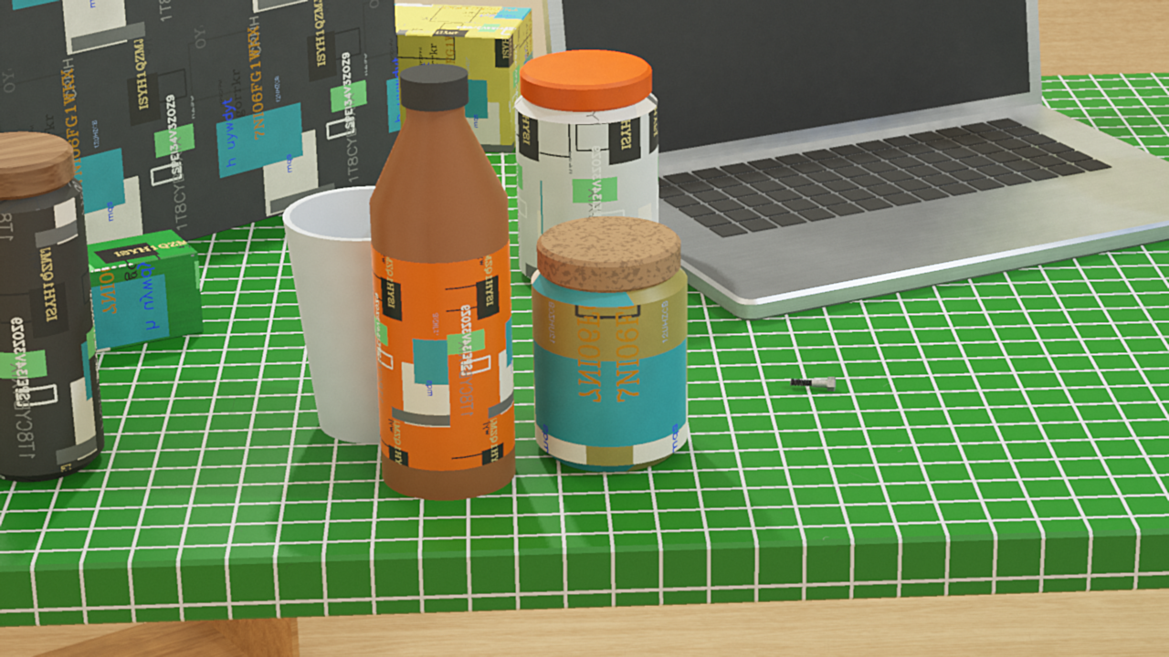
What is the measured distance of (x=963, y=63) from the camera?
173.1cm

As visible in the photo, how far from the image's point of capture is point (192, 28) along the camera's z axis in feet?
5.06

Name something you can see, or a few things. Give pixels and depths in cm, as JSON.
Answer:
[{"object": "bottle", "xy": [442, 300], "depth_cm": 121.2}, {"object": "bolt", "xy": [816, 383], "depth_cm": 135.9}]

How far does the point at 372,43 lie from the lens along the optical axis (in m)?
1.63

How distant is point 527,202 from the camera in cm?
148.2

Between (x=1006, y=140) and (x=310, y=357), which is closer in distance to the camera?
(x=310, y=357)

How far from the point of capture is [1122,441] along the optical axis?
51.06 inches

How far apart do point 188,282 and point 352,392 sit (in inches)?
6.91

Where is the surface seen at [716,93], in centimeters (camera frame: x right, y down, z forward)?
(8.0, -14.2, 166.1)

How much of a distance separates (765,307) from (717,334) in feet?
0.11

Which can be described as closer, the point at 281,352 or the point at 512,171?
the point at 281,352

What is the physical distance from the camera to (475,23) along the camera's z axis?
5.665 ft

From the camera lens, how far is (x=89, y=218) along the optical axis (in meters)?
1.53

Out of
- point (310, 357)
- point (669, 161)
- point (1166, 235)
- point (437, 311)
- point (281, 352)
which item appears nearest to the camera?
point (437, 311)

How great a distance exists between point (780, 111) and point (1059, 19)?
3.64 m

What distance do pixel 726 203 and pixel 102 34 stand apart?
1.204 ft

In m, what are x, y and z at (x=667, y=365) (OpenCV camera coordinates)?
(0.038, 0.017, 1.260)

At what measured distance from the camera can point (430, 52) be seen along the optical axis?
1.71 meters
